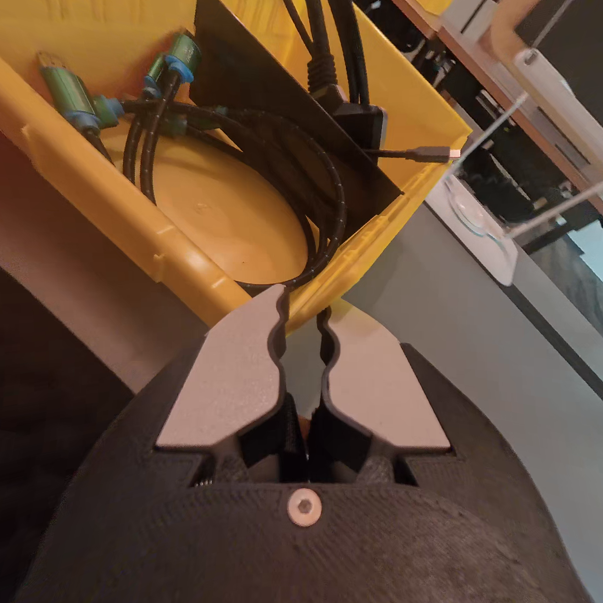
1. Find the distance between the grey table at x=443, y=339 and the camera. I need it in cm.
Its depth is about 28.1 centimeters.
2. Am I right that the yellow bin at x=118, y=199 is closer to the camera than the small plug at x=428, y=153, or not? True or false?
true
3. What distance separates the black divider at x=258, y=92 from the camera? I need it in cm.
Maybe 20.5 centimeters.
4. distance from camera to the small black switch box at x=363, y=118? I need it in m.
Depth: 0.198 meters.
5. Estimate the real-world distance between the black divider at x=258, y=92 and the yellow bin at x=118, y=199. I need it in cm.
It's about 13.9 centimeters.
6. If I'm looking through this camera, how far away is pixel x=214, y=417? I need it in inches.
The camera is 2.7 inches from pixel x=214, y=417.
